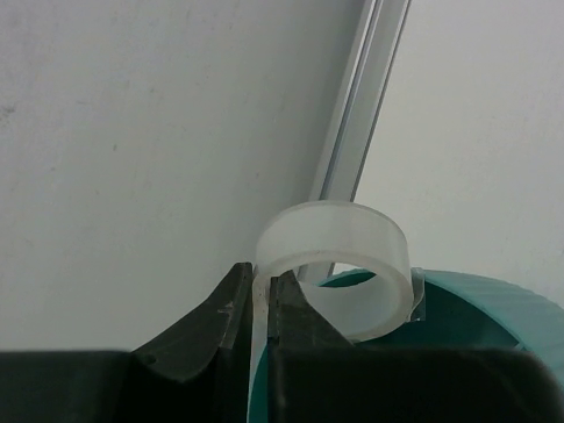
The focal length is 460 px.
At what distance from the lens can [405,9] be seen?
31.0 cm

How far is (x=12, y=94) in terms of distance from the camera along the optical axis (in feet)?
0.783

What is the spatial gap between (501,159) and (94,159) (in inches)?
9.00

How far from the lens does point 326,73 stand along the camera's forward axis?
1.180ft

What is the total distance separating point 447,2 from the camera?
26.7cm

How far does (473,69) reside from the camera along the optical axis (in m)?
0.251

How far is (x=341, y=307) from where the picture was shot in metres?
0.169

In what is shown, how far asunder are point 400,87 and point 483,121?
2.42 inches

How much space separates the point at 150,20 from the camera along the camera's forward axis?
0.888ft

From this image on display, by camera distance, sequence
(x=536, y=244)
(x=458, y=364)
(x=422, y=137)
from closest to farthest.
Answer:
(x=458, y=364) → (x=536, y=244) → (x=422, y=137)

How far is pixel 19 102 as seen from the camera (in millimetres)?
241

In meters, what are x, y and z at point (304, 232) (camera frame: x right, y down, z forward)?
(0.006, 0.006, 0.137)

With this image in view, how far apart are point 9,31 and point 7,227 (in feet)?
0.341

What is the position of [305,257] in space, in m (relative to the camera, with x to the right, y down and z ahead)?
(0.006, 0.013, 0.133)

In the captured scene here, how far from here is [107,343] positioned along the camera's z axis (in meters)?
0.307

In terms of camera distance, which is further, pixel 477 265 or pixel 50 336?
pixel 50 336

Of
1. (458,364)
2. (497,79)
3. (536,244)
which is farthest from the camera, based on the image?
(497,79)

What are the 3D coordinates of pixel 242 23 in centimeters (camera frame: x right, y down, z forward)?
(-2.7, -12.6, 30.6)

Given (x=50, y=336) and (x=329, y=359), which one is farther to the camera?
(x=50, y=336)

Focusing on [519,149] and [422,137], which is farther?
[422,137]

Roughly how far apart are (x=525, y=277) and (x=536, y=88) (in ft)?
0.304

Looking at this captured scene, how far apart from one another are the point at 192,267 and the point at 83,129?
0.122 metres

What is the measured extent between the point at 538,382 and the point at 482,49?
254 millimetres
